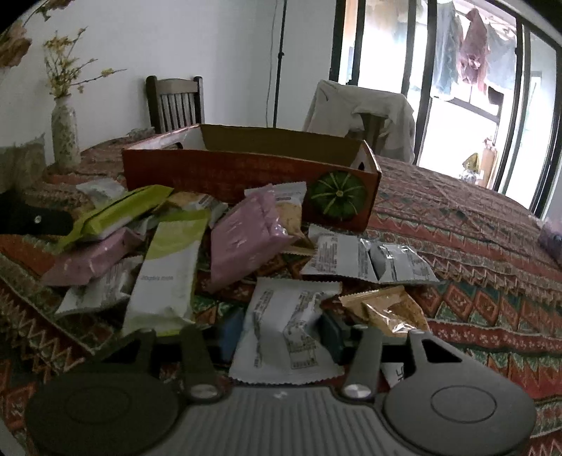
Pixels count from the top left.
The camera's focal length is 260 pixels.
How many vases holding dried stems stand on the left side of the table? There is one vase.
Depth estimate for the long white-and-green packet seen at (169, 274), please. 17.0 cm
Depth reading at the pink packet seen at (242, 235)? 19.8 cm
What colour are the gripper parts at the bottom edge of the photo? Black
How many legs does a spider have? Eight legs
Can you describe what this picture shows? Assorted packets lie in front of an open box on a patterned cloth, with a vase, a chair and a bright glass doorway behind.
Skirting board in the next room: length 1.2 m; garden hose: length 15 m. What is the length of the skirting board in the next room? 1.2 m
